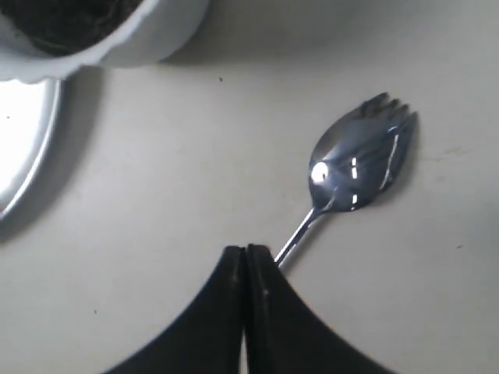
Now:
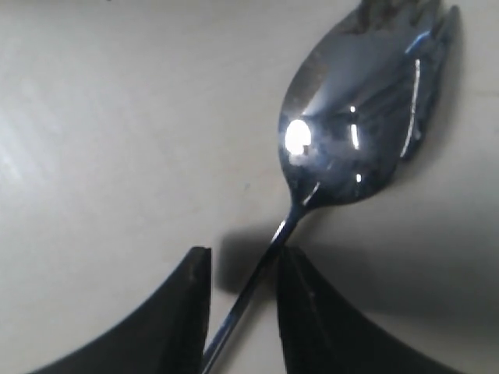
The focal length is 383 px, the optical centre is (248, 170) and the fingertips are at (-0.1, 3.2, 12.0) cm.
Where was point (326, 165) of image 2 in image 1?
[334, 187]
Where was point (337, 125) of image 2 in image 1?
[343, 166]
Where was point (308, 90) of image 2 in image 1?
[328, 146]
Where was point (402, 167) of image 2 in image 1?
[380, 194]
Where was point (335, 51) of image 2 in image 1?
[348, 127]
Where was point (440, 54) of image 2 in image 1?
[405, 137]
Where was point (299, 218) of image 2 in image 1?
[315, 217]
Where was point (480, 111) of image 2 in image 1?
[429, 169]
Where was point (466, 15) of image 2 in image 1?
[422, 117]
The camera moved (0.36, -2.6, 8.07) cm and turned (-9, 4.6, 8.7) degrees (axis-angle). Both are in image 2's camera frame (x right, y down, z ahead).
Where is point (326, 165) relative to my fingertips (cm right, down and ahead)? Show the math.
In image 1: (334, 187)
Lens distortion: small
With the camera's turn undone = (334, 187) rotated by (9, -4.6, -8.7) degrees = (300, 116)
Shift in y = 116 − 165 = -49 px
Pixels from centre = 116 − 170 = -54 px
Depth = (focal length × move down − pixels from centre × move ahead) ÷ shift = (383 × (-2.6) − (-54) × 8.07) ÷ (-49) = (-995.8 − (-435.78)) ÷ (-49) = -560.02 ÷ (-49) = 11.4 cm
Right of the camera = (x − centre x) × depth ÷ focal length = (326 − 248) × 11.4 ÷ 383 = 2.3 cm
Down from the camera = (y − centre y) × depth ÷ focal length = (165 − 170) × 11.4 ÷ 383 = -0.1 cm
From the fingertips = (right, down, depth) − fingertips = (2.3, -0.1, 11.4) − (-0.1, 3.2, 12.0) = (2.4, -3.3, -0.6) cm
If I closed now, would that point be between the fingertips? no
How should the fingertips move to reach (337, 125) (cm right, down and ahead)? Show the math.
In image 1: (343, 166)
Lens distortion: small
With the camera's turn undone = (343, 166) rotated by (9, -4.6, -8.7) degrees = (306, 94)
Shift in x = 306 − 337 = -31 px
Pixels from centre = 306 − 248 = 58 px
Depth = (focal length × move right − pixels from centre × move ahead) ÷ shift = (383 × 0.36 − 58 × 8.07) ÷ (-31) = (137.88 − 468.06) ÷ (-31) = -330.18 ÷ (-31) = 10.7 cm
Right of the camera = (x − centre x) × depth ÷ focal length = (337 − 248) × 10.7 ÷ 383 = 2.5 cm
Down from the camera = (y − centre y) × depth ÷ focal length = (125 − 170) × 10.7 ÷ 383 = -1.3 cm
From the fingertips = (right, down, depth) − fingertips = (2.5, -1.3, 10.7) − (-0.1, 3.2, 12.0) = (2.6, -4.5, -1.3) cm
If I closed now, would that point be between the fingertips? no
